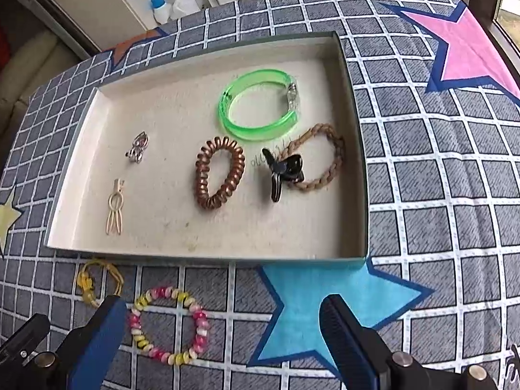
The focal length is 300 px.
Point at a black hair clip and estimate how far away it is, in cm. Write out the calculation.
Location: (290, 169)
Edge pixels: (271, 175), (302, 169)
Apparent size = √((302 − 271)² + (175 − 169)²) = 32 px
Real size ≈ 2.3 cm
Distance from the camera = focal length × real size ÷ apparent size = 300 × 2.3 ÷ 32 = 21.6 cm
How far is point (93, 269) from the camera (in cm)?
27.5
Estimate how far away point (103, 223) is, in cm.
28.2
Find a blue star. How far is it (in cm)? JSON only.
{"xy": [377, 298], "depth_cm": 17.7}
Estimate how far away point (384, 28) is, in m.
0.23
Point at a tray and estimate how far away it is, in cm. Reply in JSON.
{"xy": [170, 102], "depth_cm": 30.0}
